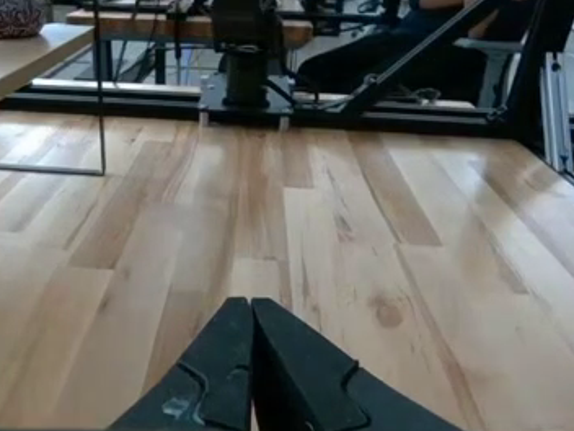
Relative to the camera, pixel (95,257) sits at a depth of 39.8 cm.
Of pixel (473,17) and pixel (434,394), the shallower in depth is pixel (434,394).
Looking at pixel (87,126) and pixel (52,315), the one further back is pixel (87,126).
